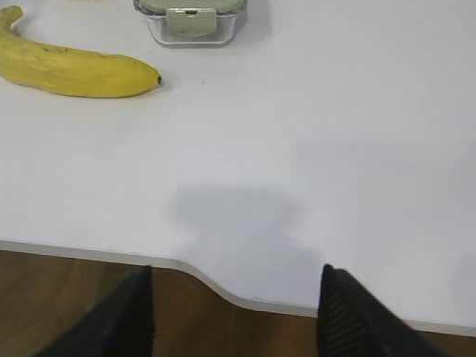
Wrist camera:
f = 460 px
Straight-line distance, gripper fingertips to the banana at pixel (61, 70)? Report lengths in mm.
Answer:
357
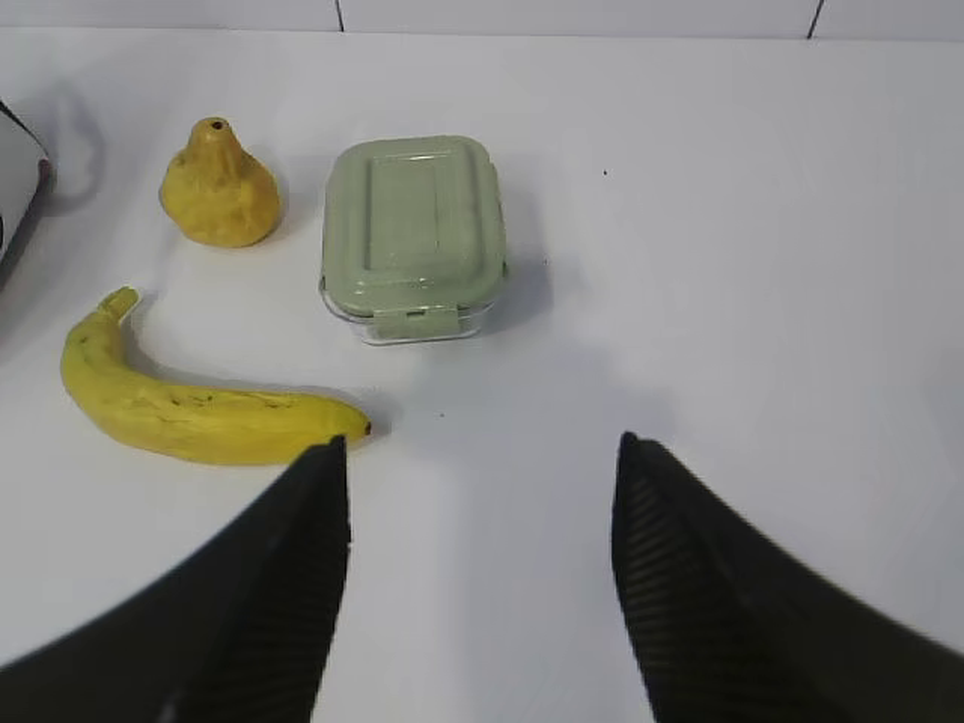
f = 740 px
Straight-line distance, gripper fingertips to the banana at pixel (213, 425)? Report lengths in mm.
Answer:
303
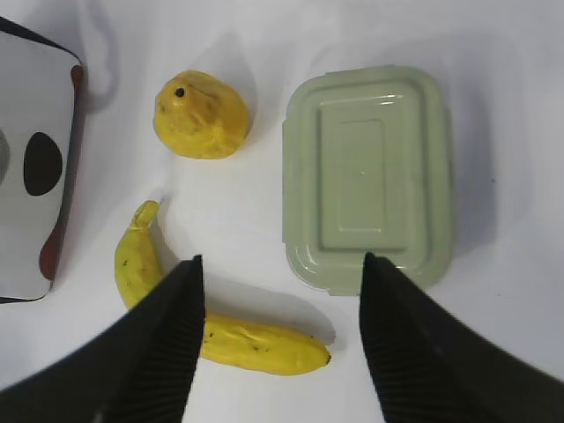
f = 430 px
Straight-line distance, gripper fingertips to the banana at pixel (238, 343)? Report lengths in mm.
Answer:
216
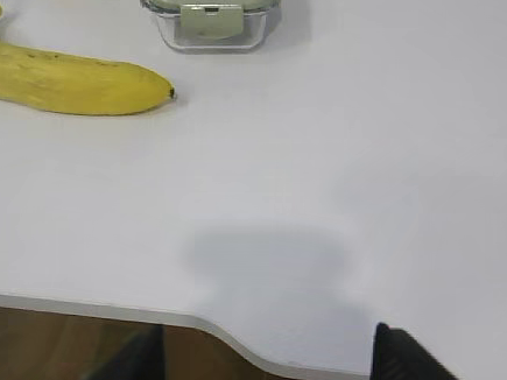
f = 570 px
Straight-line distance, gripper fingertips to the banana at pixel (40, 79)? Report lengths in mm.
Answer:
364
